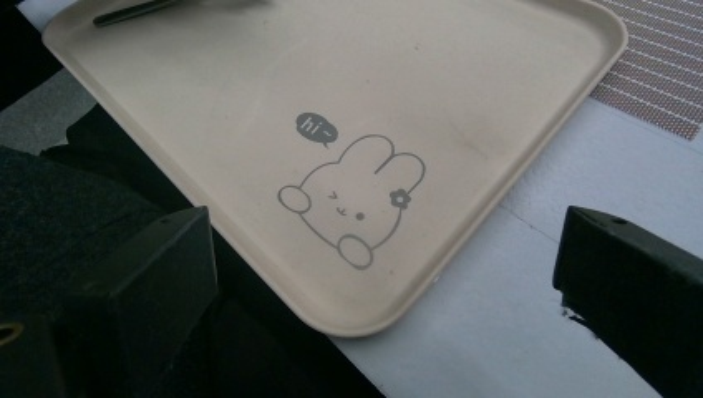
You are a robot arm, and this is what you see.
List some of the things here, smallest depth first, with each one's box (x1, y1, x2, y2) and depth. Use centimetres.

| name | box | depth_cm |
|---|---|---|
| beige tray | [45, 0, 627, 337] | 21.6 |
| woven placemat | [592, 0, 703, 139] | 21.7 |

